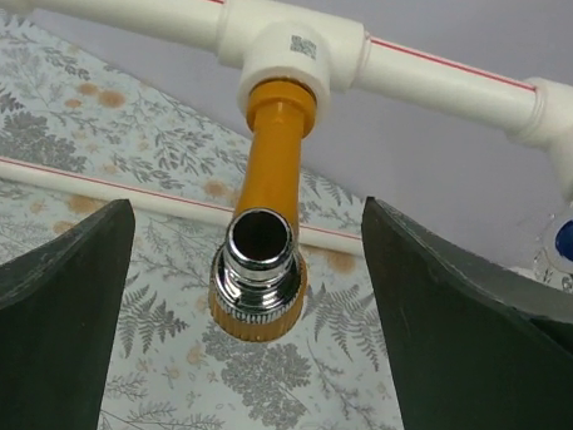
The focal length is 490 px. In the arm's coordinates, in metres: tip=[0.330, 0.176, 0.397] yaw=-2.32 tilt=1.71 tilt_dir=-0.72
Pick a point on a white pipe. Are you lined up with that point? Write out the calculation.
White pipe: at (426, 80)
Going straight down, the gripper lands at: (246, 212)
Gap right in the picture ~ 0.083 m
Gap up in the picture ~ 0.087 m
Picture right, in the arm's axes = (cos(yaw), sin(yaw)) = (cos(-2.32), sin(-2.32)) = (-0.681, -0.732)
Picture up, in the arm's axes = (-sin(yaw), cos(yaw)) = (0.732, -0.681)
Move = gap right * picture right + gap up * picture up = 0.083 * (-0.681, -0.732) + 0.087 * (0.732, -0.681) = (0.007, -0.120) m
Target = tip + move = (0.330, 0.176) + (0.007, -0.120) = (0.337, 0.056) m
Distance to move = sqrt(0.007**2 + (-0.120)**2) = 0.120 m
Lined up (within 0.02 m)? 0.120 >= 0.02, so no
